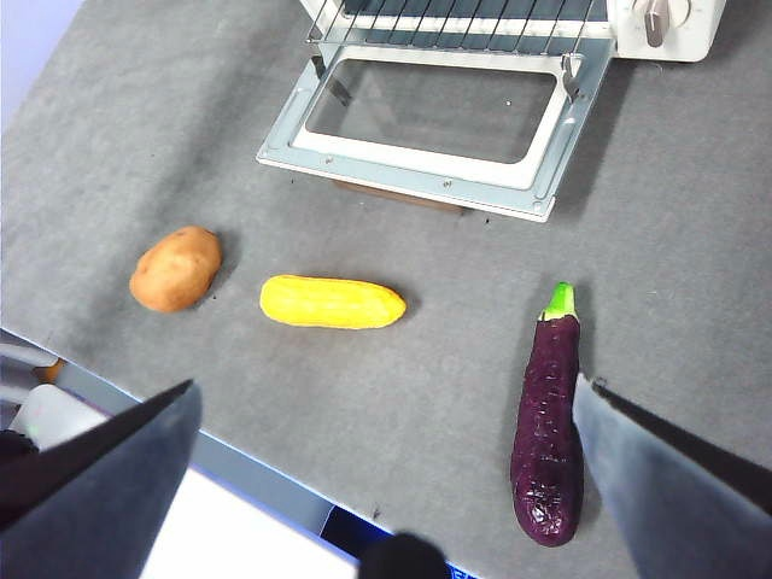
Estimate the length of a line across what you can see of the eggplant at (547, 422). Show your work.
Physical size ~ 15.5 cm
Endpoints: (547, 305), (547, 545)
Size in the image = 545 - 305 = 240 px
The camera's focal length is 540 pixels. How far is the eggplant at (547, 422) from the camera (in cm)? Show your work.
Distance from the camera = focal length * physical size / size in the image = 540 * 15.5 / 240 = 34.9 cm
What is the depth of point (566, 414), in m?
0.356
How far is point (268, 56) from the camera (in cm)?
64.0
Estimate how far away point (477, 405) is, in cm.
40.8
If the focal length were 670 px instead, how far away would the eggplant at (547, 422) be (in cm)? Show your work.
Distance from the camera = focal length * physical size / size in the image = 670 * 15.5 / 240 = 43.3 cm
